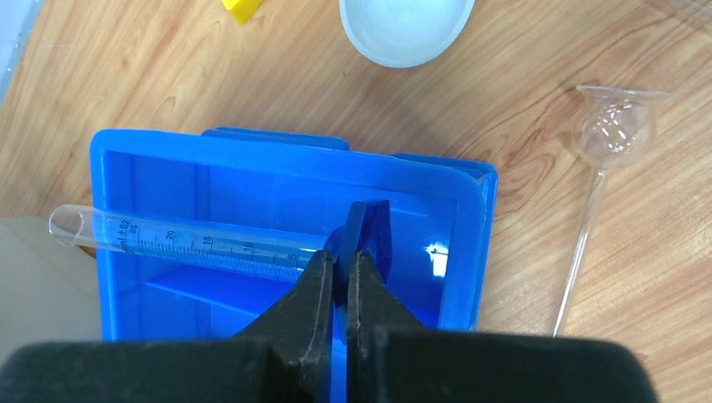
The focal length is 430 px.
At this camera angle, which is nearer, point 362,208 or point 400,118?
point 362,208

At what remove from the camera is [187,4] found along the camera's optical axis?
0.282 metres

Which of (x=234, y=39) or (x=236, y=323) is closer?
(x=234, y=39)

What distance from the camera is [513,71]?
0.212m

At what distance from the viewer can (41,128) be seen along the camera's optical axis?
0.366 m

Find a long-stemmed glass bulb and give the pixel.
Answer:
[612, 131]

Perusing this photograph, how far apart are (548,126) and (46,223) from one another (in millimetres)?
399

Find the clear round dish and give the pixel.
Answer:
[408, 10]

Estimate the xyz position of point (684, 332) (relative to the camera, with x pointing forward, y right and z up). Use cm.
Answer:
(20.0, 15.1, -6.0)

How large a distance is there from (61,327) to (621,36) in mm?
354

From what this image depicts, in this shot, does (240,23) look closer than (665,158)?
No

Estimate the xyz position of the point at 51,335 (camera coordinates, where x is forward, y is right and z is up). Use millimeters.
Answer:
(262, -194, -85)

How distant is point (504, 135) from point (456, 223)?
0.088 m

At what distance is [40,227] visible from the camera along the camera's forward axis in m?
0.354

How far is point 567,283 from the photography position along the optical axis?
0.217 metres

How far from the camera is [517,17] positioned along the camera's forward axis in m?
0.207

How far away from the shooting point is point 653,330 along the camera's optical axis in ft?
0.672

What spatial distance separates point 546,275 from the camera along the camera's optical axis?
0.722ft

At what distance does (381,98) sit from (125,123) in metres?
0.208
